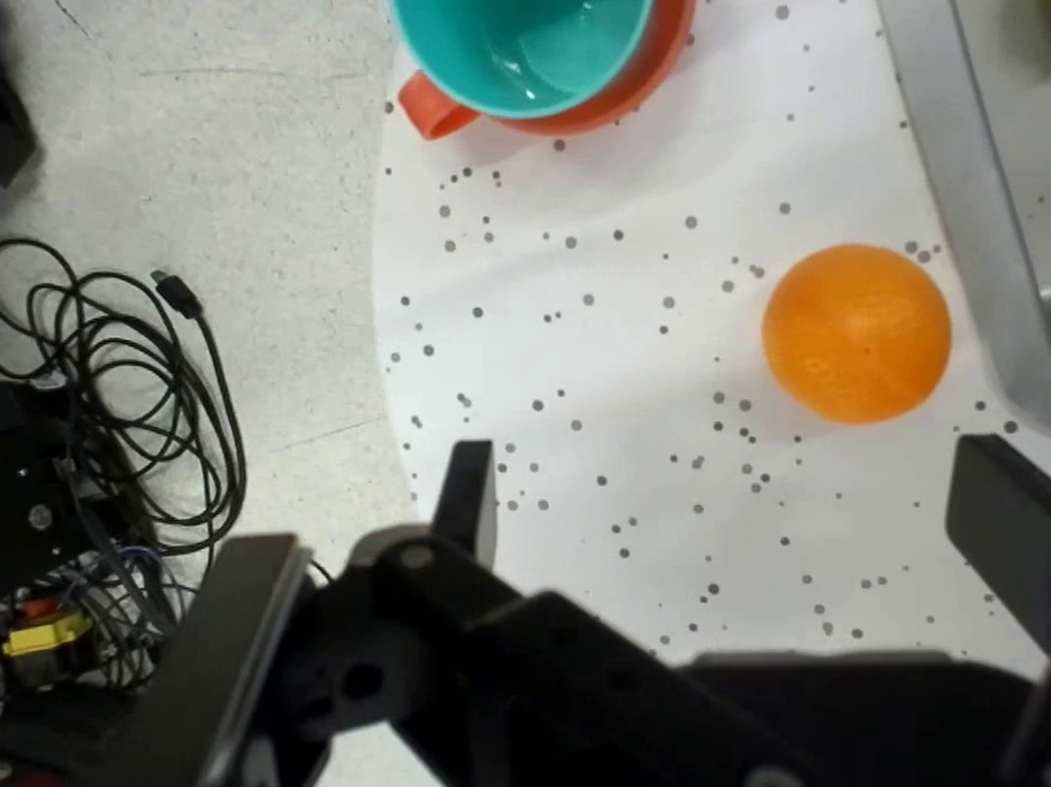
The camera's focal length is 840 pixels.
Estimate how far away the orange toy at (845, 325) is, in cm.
18.8
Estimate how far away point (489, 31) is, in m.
0.195
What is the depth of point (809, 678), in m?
0.090
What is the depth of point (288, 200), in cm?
85.0
